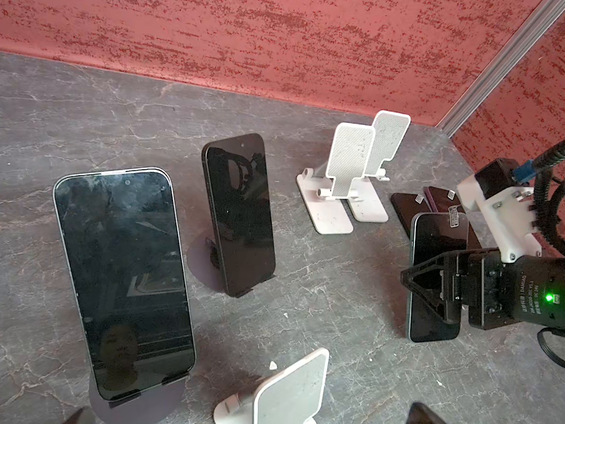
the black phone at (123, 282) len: 14.5 centimetres
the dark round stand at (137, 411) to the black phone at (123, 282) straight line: 13.0 centimetres
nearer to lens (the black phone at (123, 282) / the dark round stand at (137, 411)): the black phone
